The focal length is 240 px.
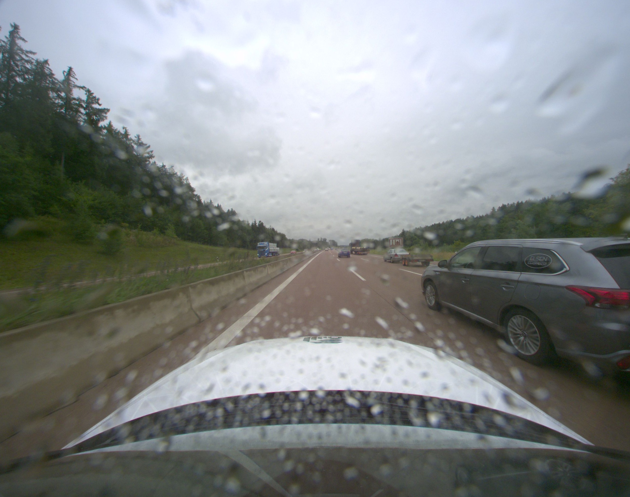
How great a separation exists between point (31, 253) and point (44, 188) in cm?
2067

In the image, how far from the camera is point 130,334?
3415mm

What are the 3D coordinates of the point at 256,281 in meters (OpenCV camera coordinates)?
(-2.62, 1.39, 9.80)

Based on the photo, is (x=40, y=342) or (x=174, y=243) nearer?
(x=40, y=342)

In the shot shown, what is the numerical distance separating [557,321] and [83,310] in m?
5.66

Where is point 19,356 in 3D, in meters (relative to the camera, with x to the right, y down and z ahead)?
(-2.80, 1.01, 2.20)

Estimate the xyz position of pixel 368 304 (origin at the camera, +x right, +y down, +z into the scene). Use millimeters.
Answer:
(1331, 1534, 6350)

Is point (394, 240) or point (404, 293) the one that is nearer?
point (404, 293)

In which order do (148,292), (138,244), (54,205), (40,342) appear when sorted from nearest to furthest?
(40,342), (148,292), (54,205), (138,244)

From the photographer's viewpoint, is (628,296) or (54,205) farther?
(54,205)

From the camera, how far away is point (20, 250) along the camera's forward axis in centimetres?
2392

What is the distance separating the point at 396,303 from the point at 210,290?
4.85 metres

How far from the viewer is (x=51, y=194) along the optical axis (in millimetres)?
37398

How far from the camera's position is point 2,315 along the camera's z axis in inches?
95.0

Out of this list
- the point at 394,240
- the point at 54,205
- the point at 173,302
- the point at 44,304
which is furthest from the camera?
the point at 394,240

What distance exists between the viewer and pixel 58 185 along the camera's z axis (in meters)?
38.9

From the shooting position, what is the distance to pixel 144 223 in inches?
2043

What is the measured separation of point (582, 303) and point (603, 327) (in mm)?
256

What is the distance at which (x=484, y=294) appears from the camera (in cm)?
381

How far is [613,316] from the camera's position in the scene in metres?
2.15

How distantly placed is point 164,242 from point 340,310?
2079 inches

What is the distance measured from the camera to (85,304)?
119 inches

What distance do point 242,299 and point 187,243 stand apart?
5934cm
